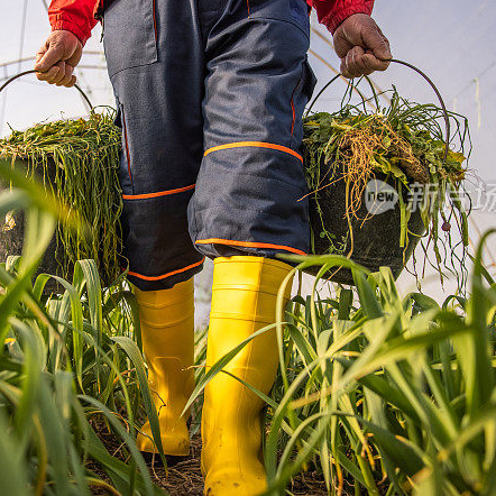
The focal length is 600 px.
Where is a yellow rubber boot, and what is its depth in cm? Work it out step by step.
Location: (168, 364)
Endpoints: (168, 290), (168, 453)
Span in the image = 453 − 290 = 163 px
Actual span ≈ 30.4 cm
Depth = focal length × actual span ÷ span in the image = 600 × 30.4 ÷ 163 = 111.9 cm
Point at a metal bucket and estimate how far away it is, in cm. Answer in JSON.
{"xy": [16, 220], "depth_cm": 114.9}
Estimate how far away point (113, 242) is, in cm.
119.1
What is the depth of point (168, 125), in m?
1.057
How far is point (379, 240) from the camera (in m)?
1.117
